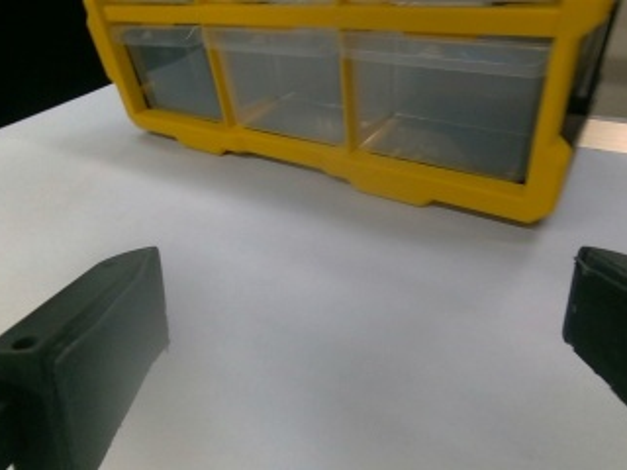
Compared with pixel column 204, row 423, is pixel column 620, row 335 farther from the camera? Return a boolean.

false

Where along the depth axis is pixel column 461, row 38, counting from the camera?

~8.5 inches

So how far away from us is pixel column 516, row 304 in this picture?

~8.2 inches

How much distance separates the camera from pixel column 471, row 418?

~6.5 inches

